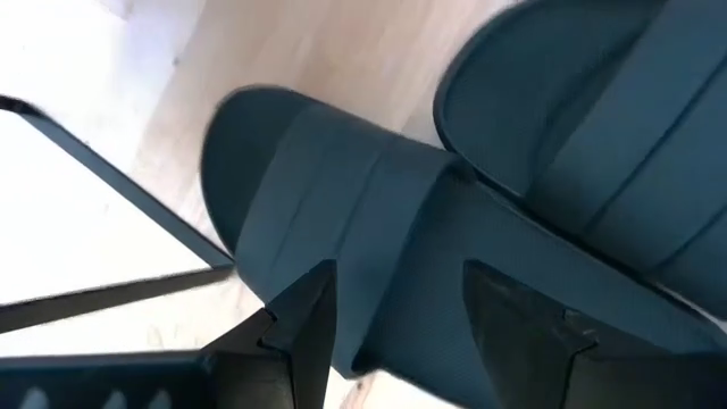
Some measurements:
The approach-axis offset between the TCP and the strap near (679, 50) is 2.1 cm.
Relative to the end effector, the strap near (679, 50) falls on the right.
